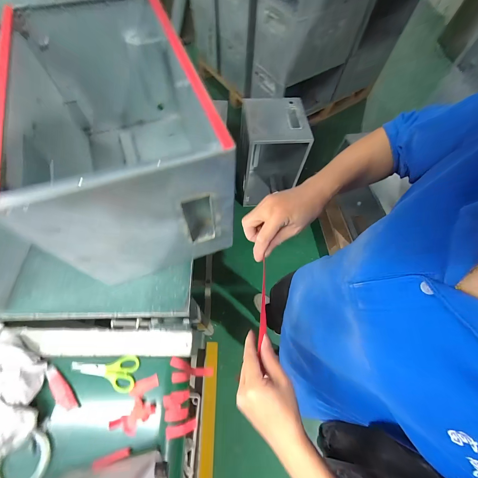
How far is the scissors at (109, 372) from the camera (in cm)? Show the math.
Opposite edges: (71, 369), (140, 361)
True size across the view ≈ 13.6 cm
Size in pixels = sqrt((140 - 71)^2 + (369 - 361)^2) = 69 px
Focal length ≈ 230 px
Distance = focal length * true size / size in pixels = 230 * 13.6 / 69 = 45.3 cm
